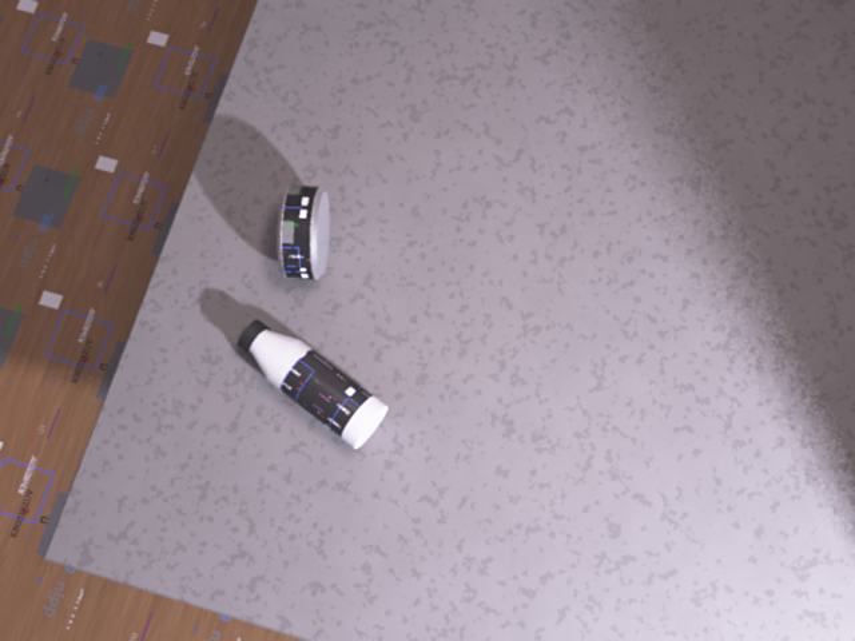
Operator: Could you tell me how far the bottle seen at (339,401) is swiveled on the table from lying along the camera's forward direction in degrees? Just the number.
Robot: 49
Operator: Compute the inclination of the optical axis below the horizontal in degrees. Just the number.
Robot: 75
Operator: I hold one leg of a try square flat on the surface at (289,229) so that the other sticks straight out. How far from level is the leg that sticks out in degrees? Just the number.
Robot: 74
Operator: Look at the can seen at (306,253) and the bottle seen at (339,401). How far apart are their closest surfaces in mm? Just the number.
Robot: 45
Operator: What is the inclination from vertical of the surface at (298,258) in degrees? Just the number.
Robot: 37
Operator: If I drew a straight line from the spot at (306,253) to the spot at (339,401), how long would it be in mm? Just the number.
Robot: 133
